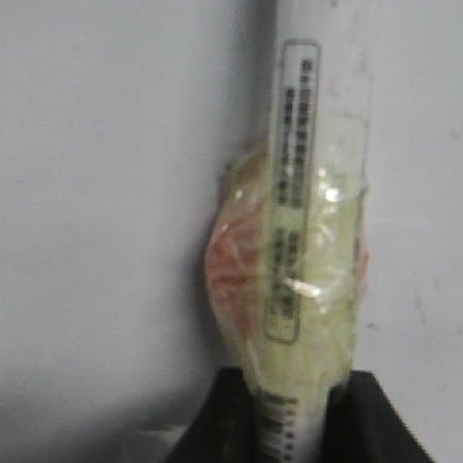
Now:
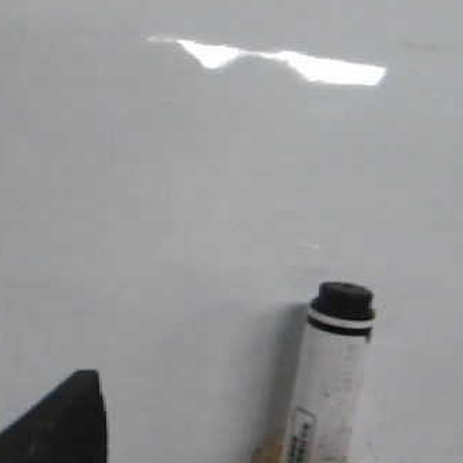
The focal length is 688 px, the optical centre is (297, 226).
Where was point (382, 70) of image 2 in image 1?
out of view
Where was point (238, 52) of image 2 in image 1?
out of view
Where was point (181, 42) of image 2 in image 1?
out of view
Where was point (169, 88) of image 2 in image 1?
out of view
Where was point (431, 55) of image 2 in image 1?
out of view
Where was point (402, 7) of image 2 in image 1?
out of view
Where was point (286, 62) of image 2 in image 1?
out of view
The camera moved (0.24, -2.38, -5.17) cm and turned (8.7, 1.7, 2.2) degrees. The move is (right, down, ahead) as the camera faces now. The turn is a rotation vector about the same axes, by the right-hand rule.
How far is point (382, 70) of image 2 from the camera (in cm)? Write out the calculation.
Match in image 1: out of view, so can't triangulate
Depth ~ 16.6 cm
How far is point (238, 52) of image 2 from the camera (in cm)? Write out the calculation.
Match in image 1: out of view, so can't triangulate
Depth ~ 15.7 cm
